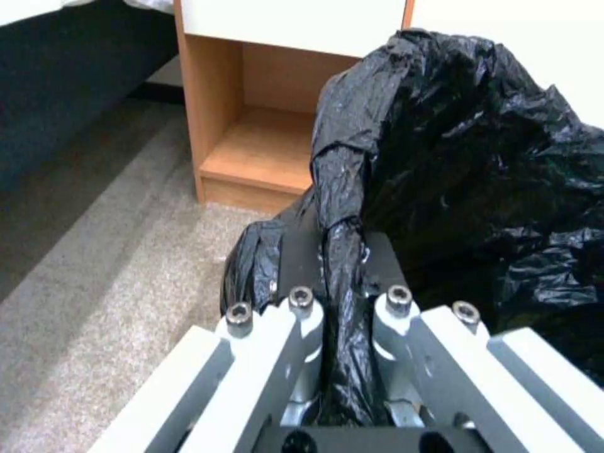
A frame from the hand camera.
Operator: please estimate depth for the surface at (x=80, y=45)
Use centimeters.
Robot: About 47.2 cm.
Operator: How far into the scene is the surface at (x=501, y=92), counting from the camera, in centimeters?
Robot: About 16.0 cm.
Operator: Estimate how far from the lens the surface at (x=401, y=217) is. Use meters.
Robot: About 0.178 m.
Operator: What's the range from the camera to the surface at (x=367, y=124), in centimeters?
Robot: About 11.0 cm.
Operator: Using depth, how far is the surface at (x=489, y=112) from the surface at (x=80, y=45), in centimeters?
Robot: About 56.6 cm.
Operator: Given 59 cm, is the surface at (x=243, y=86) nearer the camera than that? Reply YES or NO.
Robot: NO.
